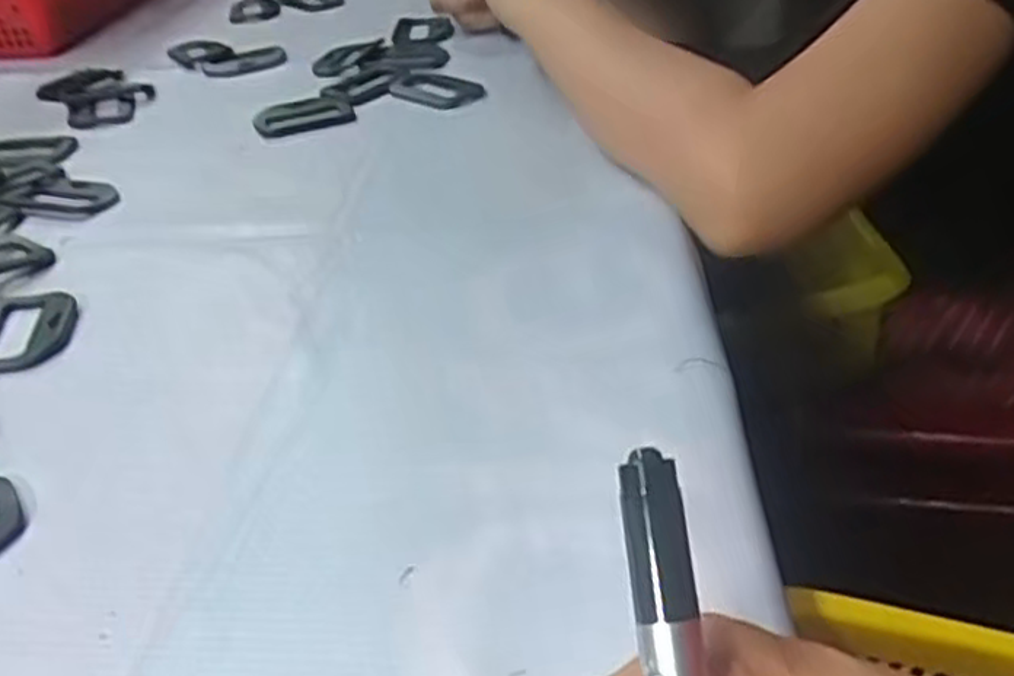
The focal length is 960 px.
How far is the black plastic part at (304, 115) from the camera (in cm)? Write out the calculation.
Endpoints: (254, 128), (353, 107)
Actual size ~ 6.3 cm
Size in the image = sqrt((353 - 254)**2 + (128 - 107)**2) = 101 px
Depth = focal length * actual size / size in the image = 960 * 6.3 / 101 = 59.9 cm
